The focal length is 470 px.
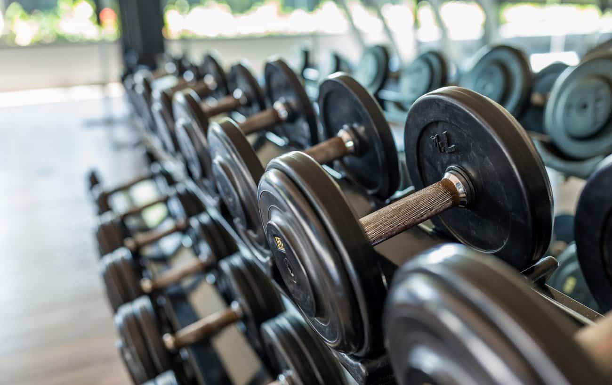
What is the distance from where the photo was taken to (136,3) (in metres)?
4.19

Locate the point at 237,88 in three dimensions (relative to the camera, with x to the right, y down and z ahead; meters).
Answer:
(-0.26, -0.40, 1.82)

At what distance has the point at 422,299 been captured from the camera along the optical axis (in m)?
0.35

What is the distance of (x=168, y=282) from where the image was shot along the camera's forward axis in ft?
5.17

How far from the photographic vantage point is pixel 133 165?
3.37 meters

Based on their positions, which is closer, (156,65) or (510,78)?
(510,78)

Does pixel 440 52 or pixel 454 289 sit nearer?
pixel 454 289

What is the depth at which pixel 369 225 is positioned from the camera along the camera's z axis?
2.13ft

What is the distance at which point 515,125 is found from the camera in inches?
24.0

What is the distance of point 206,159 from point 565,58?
342 centimetres

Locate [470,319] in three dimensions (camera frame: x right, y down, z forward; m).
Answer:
(0.11, 0.09, 0.32)

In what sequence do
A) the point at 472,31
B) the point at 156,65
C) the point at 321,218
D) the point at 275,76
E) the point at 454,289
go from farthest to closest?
the point at 472,31 → the point at 156,65 → the point at 275,76 → the point at 321,218 → the point at 454,289

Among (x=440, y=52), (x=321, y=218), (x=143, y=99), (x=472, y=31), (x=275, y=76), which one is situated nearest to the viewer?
(x=321, y=218)

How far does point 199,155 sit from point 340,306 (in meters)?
0.76

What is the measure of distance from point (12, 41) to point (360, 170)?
5.76 metres

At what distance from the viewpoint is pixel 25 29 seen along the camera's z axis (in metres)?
5.38

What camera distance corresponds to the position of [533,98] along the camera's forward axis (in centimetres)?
156

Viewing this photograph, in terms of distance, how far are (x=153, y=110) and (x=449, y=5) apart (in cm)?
309

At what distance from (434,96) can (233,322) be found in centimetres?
90

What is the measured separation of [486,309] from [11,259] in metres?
2.33

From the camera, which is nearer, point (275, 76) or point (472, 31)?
point (275, 76)

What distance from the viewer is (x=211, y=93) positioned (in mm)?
2096

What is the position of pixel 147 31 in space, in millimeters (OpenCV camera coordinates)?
(-1430, -1449, 4258)
